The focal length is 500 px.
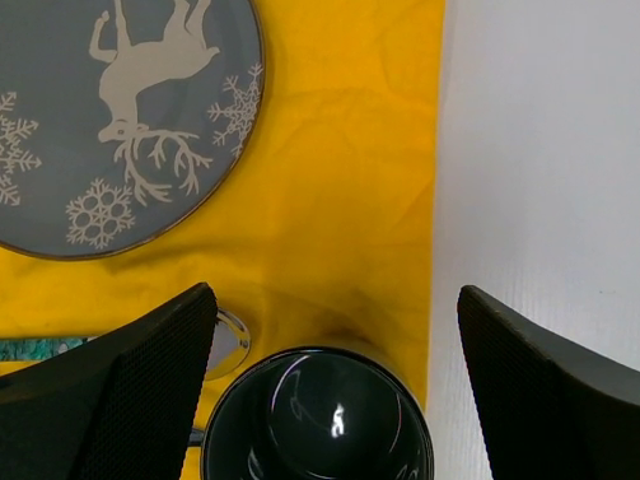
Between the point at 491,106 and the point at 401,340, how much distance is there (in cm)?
14.0

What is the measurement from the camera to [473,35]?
0.28 metres

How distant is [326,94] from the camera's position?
28.2 centimetres

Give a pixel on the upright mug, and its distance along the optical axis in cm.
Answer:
(316, 447), 26.5 cm

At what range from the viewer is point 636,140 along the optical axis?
26.6 centimetres

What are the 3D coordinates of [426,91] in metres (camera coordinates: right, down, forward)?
(0.060, -0.083, 0.274)

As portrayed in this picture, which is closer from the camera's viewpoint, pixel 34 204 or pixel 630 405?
pixel 630 405

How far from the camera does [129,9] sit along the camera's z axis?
30.0 centimetres

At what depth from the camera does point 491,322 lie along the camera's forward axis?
11.7 cm

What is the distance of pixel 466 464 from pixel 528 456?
19.1 cm

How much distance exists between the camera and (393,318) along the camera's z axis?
0.26 m

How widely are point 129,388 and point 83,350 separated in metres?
0.01

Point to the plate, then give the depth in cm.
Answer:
[87,97], 30.0 cm

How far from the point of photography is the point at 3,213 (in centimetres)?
28.9

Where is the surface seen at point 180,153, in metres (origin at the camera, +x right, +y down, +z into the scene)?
(-0.079, -0.049, 0.285)

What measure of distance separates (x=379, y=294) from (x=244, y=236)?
0.269 ft

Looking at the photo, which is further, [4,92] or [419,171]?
[4,92]

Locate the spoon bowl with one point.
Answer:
(229, 345)

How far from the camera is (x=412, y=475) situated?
0.681ft

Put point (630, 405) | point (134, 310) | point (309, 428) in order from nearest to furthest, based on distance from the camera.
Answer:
point (630, 405), point (309, 428), point (134, 310)
